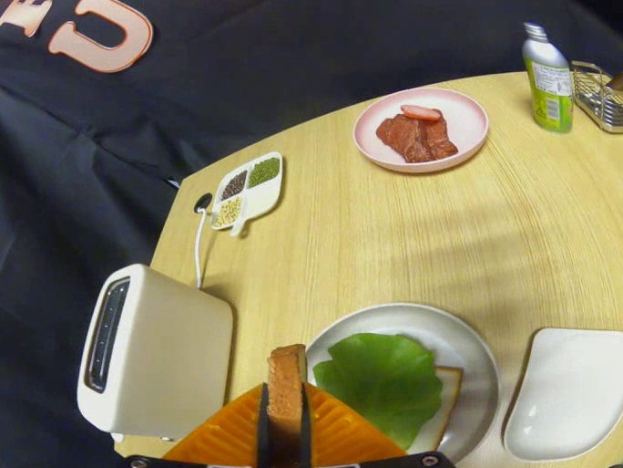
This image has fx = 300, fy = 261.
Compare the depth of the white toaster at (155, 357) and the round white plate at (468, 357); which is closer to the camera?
the round white plate
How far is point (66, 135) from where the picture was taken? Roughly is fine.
roughly 67 cm
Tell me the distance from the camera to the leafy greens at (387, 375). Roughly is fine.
roughly 23 cm
